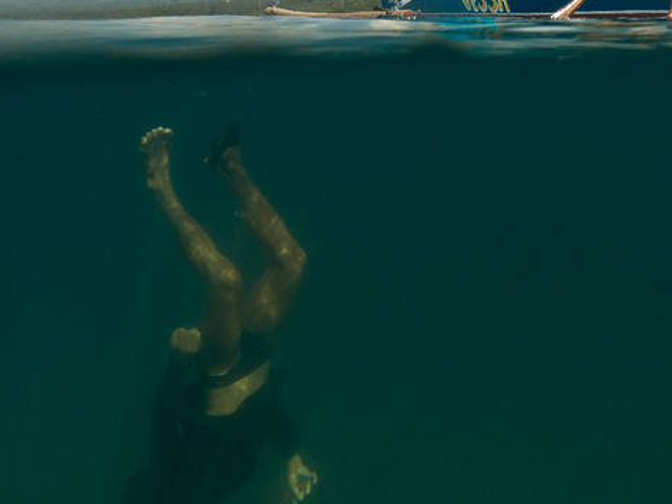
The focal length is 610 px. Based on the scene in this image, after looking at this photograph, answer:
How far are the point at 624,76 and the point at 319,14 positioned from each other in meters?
6.73

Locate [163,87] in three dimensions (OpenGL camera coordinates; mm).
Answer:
(-2796, 2778, -10681)

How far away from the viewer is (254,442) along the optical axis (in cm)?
706

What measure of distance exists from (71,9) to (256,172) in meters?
5.13

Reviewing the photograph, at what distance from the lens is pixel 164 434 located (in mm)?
6419

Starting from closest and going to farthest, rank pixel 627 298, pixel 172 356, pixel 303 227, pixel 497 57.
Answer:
pixel 172 356 → pixel 497 57 → pixel 627 298 → pixel 303 227

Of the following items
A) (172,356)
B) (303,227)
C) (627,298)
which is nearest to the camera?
(172,356)

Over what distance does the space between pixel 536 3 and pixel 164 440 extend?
37.7ft

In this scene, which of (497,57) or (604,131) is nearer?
(497,57)

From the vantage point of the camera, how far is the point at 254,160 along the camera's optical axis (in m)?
14.9

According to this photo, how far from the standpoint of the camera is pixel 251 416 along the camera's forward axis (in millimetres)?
7012

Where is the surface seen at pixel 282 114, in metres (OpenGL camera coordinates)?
(-1.02, 2.84, -12.70)

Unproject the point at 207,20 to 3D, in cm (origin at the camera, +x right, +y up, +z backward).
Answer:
(-260, 487, -1312)

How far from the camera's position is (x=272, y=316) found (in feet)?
23.6

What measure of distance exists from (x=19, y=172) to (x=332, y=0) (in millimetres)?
35508

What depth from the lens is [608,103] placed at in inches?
440

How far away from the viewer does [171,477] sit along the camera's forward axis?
6.50 m

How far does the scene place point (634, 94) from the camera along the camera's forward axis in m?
10.7

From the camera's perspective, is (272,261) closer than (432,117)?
Yes

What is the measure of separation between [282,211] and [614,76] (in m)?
10.5

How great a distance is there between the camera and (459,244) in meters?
18.7

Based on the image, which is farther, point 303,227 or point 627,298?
point 303,227

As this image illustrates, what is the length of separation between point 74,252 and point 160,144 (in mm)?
13373
